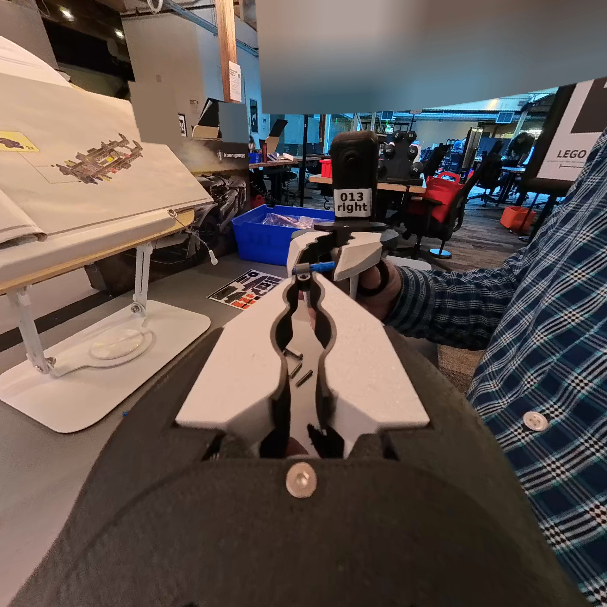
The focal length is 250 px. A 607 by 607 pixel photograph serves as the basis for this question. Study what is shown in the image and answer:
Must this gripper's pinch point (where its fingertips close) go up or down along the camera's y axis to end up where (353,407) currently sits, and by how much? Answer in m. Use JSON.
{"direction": "down", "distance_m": 0.043}

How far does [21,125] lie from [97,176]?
0.071 meters

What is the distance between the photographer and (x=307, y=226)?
726 millimetres

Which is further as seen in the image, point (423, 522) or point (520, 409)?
point (520, 409)

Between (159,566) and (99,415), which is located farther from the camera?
(99,415)

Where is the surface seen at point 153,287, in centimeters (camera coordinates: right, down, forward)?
(-30.7, -3.2, 52.0)

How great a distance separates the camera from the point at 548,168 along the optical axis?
0.462 meters

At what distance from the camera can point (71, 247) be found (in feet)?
0.771

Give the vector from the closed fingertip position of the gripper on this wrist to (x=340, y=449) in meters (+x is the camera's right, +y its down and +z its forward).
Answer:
(0.038, 0.165, 0.109)

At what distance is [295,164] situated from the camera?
387.6 centimetres

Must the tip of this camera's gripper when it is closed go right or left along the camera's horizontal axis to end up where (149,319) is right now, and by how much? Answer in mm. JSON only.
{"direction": "left", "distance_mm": 255}

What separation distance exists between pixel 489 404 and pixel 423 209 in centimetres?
200.7

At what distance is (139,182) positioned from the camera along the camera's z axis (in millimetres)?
339

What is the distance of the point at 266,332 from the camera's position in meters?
0.092

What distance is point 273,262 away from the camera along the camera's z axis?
64.1 centimetres

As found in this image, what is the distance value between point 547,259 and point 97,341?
0.528m

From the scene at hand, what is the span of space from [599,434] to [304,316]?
1.193 feet

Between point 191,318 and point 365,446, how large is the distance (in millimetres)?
425

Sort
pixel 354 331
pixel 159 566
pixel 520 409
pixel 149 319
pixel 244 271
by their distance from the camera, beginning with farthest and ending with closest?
pixel 244 271
pixel 149 319
pixel 520 409
pixel 354 331
pixel 159 566

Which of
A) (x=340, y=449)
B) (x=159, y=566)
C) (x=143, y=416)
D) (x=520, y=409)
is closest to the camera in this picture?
(x=159, y=566)

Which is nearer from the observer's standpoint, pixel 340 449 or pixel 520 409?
pixel 520 409

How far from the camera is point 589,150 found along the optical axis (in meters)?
0.414

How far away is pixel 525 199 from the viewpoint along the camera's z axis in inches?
174.66

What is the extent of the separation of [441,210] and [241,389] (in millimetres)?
2183

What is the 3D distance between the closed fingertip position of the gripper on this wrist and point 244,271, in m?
0.476

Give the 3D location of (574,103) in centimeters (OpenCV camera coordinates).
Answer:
(44.6, -32.9, 41.9)

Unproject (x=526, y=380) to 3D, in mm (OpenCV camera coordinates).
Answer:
(158, 54, 180)
